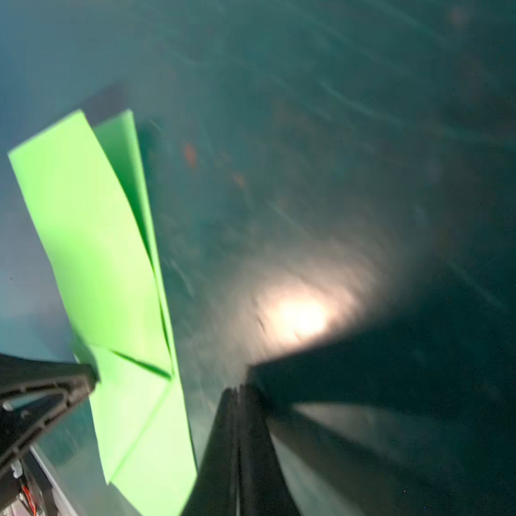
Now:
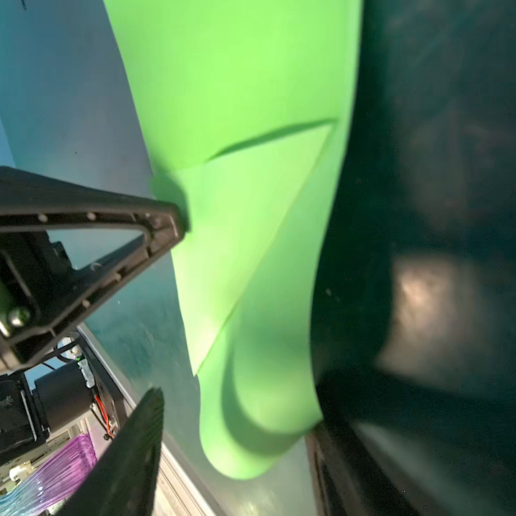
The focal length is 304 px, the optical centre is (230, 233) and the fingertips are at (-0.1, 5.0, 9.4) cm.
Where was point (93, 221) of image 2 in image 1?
[24, 392]
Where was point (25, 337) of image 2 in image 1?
out of view
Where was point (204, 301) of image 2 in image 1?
[113, 430]
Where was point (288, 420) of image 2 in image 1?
out of view
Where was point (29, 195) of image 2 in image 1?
out of view
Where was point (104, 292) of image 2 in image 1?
[30, 438]
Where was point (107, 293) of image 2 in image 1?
[33, 438]
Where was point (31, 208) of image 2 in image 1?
out of view
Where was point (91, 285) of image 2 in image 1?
[21, 436]
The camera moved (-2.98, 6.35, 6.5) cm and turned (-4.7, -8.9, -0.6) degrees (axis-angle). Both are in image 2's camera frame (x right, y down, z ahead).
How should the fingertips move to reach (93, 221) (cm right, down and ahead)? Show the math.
Match in image 1: (24, 392)
Lens distortion: small, but non-square pixels can throw off triangulation
Estimated depth ≈ 10.7 cm
Right of the camera = (x - centre x) × depth / focal length = (93 - 230) × 10.7 / 304 = -4.8 cm
Down from the camera = (y - centre y) × depth / focal length = (221 - 233) × 10.7 / 304 = -0.4 cm
From the fingertips = (right, down, depth) - fingertips = (-4.8, -0.4, 10.7) - (-0.1, 5.0, 9.4) = (-4.7, -5.4, 1.3) cm
Between the fingers? no
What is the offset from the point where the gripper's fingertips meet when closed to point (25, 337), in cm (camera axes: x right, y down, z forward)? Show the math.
Match in image 1: out of view, so can't triangulate
Estimated depth ≈ 10.5 cm
Right of the camera ≈ -7.1 cm
Down from the camera ≈ 3.4 cm
From the fingertips = (right, down, depth) - fingertips = (-7.1, 3.4, 10.5) - (-0.1, 5.0, 9.4) = (-7.0, -1.6, 1.1) cm
Between the fingers? no
